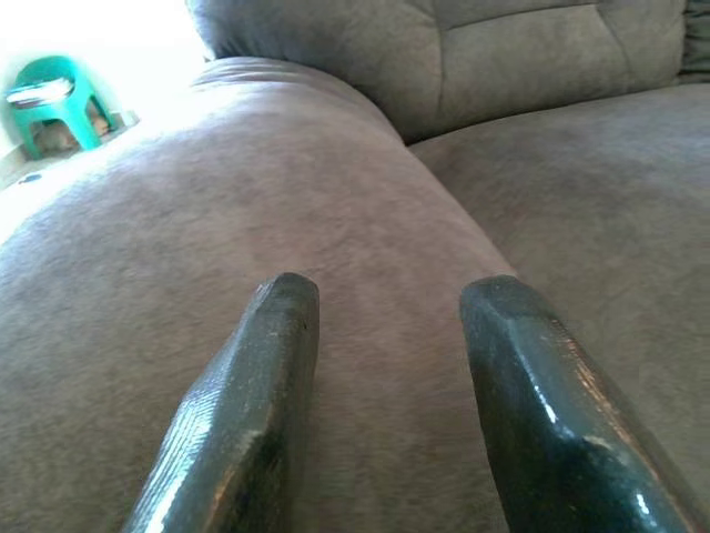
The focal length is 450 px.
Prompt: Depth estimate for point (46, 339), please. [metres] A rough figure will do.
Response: 0.12

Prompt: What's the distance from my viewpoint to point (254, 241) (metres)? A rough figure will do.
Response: 0.16

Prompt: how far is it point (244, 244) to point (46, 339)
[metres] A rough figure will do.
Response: 0.06

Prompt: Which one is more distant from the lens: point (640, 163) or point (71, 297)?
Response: point (640, 163)

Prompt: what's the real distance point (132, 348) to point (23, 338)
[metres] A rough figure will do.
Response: 0.04

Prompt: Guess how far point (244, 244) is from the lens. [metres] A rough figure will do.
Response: 0.15

